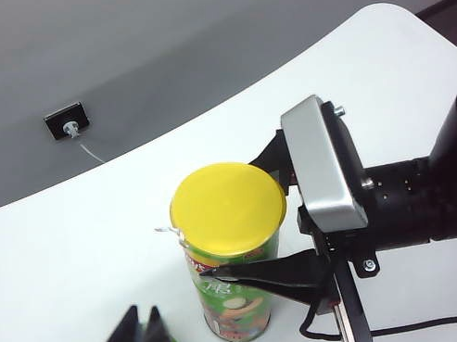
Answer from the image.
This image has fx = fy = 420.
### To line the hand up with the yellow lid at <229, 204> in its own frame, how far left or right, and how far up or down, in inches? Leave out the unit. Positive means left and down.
-1.5, 3.3

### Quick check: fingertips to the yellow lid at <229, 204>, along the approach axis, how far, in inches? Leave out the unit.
6.4

